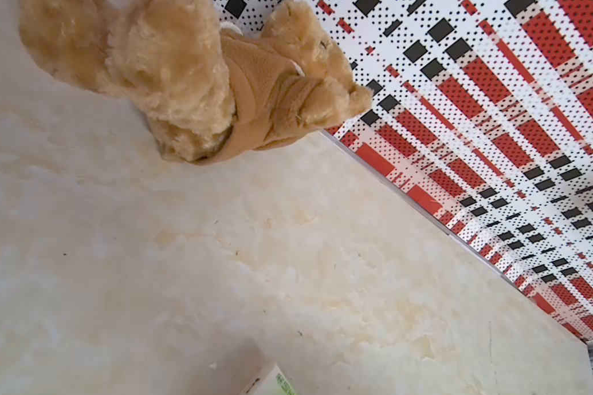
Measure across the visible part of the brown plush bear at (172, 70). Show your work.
Real size: about 29.8 cm
Endpoints: (28, 49), (370, 100)
Apparent size = sqrt((370 - 28)^2 + (100 - 49)^2) = 346 px
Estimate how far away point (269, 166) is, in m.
0.446
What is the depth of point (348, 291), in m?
0.455
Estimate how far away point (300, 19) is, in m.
0.371
